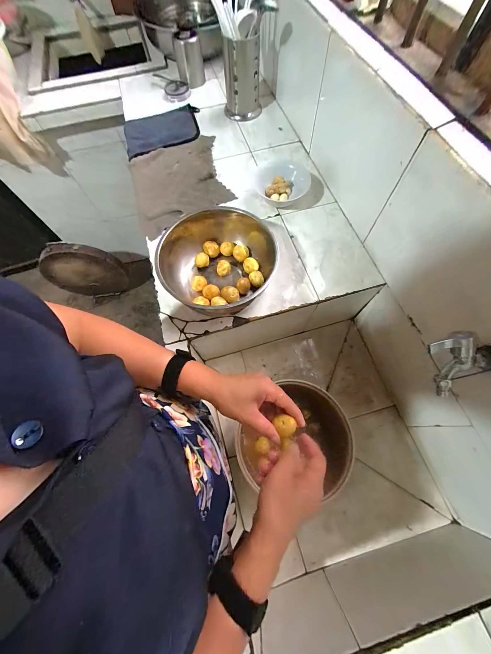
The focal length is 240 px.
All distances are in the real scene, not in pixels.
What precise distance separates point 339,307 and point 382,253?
0.146m

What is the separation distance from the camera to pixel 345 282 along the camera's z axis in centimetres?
52.2

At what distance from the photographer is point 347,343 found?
66.5cm

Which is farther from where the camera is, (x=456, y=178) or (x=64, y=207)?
(x=64, y=207)

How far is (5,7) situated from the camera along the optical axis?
0.694 m

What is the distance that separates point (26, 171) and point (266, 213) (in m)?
0.927

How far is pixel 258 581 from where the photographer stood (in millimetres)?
246

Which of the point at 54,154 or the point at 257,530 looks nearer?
the point at 257,530

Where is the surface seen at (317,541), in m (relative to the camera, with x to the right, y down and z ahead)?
(0.150, 0.449, 0.512)

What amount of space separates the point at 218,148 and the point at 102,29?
31.50 inches

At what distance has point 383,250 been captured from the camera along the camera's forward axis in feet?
1.662

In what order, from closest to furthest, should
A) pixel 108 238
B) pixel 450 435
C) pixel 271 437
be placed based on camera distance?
1. pixel 271 437
2. pixel 450 435
3. pixel 108 238

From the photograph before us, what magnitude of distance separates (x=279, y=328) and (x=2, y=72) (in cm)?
101.7

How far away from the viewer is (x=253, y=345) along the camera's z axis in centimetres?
66.1

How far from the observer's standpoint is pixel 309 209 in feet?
1.978

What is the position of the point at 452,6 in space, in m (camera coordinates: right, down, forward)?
(0.327, -0.509, 0.388)

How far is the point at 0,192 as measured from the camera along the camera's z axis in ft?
3.091

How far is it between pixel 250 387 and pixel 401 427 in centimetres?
46.9

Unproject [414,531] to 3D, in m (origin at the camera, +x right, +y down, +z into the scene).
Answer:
(0.348, 0.422, 0.505)

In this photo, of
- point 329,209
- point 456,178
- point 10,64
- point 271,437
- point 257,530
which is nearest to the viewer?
point 257,530

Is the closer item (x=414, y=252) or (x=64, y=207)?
(x=414, y=252)

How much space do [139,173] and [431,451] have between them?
3.067 ft

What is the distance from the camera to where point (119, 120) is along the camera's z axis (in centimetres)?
82.2
